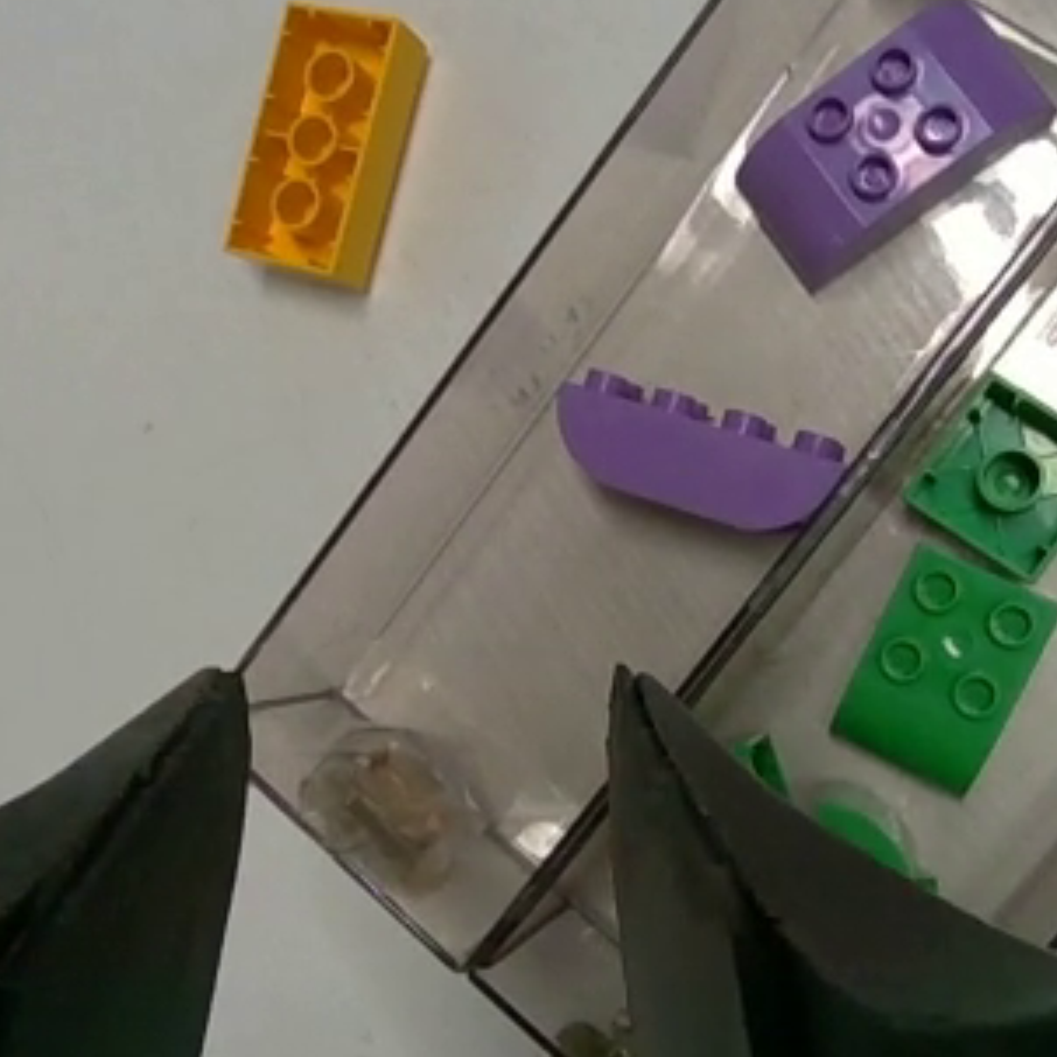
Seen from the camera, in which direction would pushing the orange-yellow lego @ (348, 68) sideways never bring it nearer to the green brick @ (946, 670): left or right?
left
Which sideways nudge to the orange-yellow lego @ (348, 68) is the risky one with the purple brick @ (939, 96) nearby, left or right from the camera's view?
right
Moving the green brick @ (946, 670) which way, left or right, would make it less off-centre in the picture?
left
